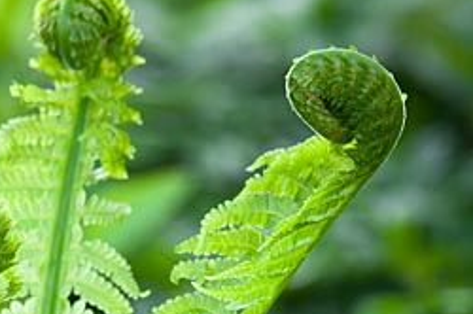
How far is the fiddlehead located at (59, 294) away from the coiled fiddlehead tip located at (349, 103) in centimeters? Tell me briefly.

roughly 13.1 cm

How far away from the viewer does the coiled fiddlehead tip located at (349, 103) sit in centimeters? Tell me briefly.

That's 76.2 cm.

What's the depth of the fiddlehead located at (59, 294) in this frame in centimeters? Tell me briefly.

It's roughly 83.1 cm from the lens.

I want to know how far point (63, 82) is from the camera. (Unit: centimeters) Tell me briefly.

It's 82.3 cm away.

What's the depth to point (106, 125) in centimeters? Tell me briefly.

I'd say 82.9 cm.

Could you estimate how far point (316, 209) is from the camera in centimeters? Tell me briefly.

About 79.5 cm from the camera.

